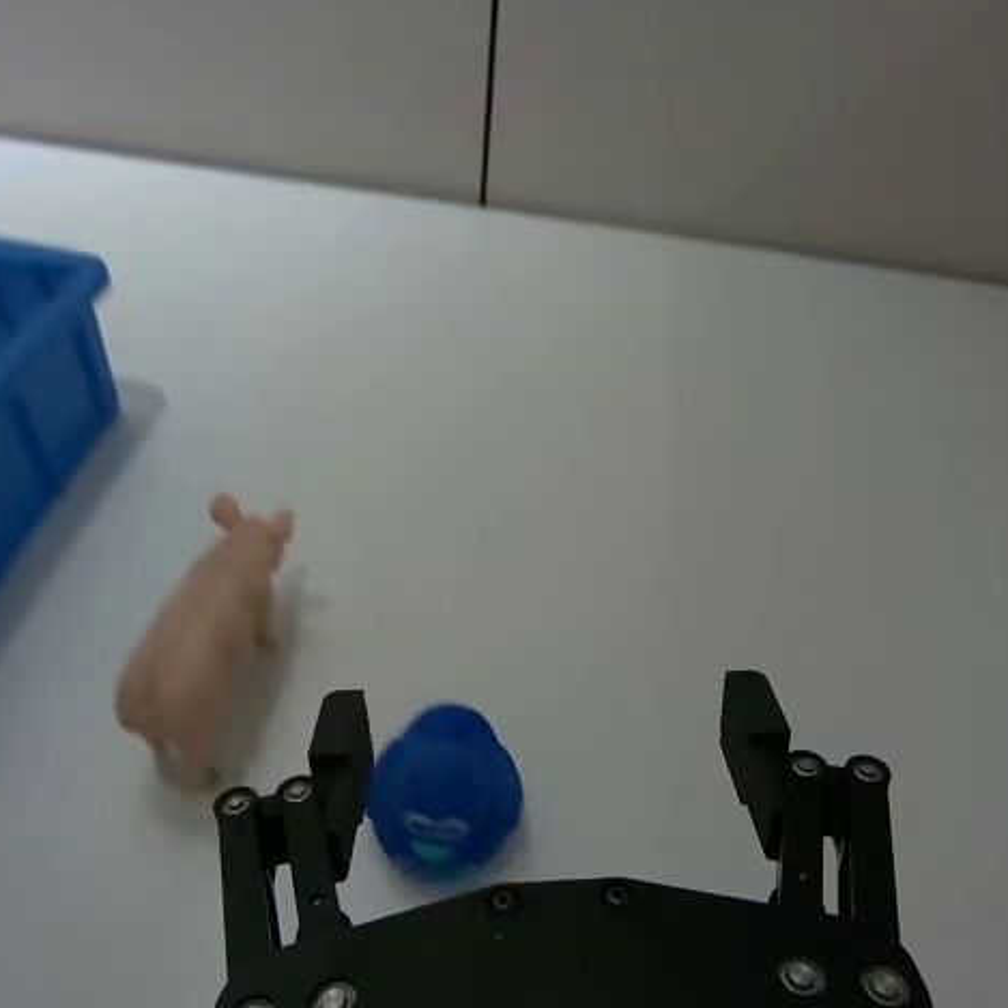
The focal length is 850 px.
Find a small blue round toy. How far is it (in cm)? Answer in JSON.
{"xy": [445, 783], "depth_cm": 23.3}
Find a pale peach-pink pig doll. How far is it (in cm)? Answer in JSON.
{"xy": [211, 626], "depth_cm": 25.8}
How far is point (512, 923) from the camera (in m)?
0.11
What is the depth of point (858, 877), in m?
0.13
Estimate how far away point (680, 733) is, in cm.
30.3
